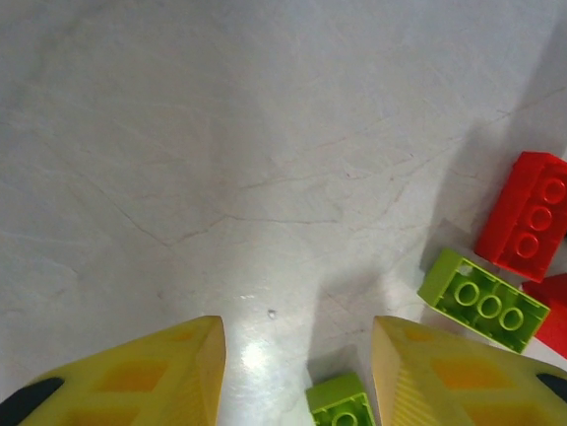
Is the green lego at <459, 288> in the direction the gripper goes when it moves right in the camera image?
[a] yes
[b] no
[a] yes
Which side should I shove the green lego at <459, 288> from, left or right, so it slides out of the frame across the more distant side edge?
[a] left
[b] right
[b] right
